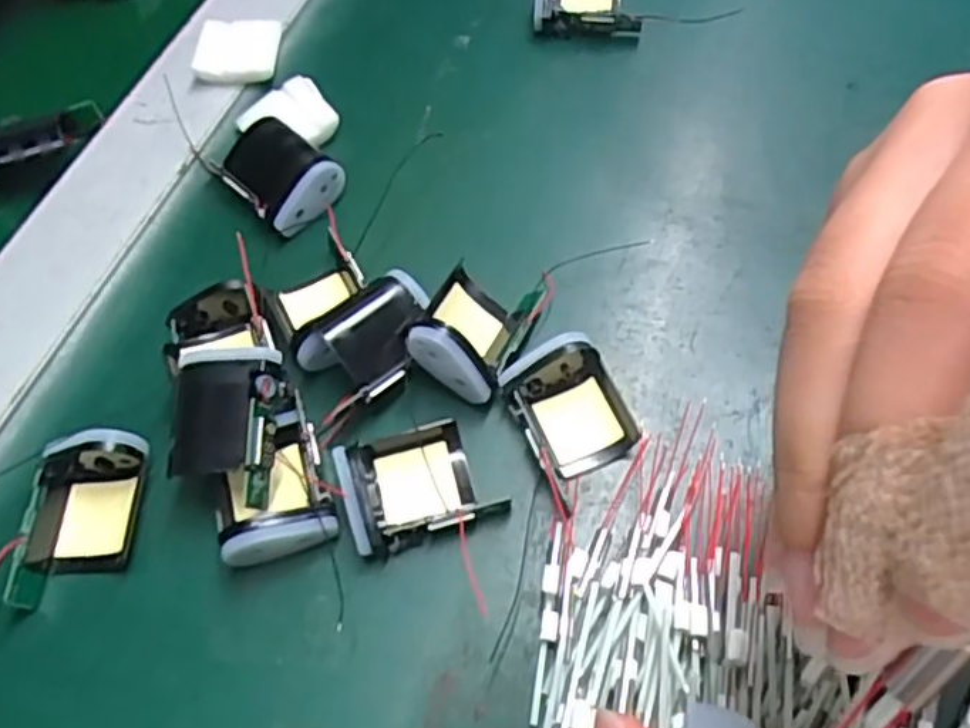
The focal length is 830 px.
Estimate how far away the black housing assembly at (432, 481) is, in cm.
27.7
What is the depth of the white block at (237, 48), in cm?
38.4
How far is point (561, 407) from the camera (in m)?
0.276
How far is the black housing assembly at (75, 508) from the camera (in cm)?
26.8
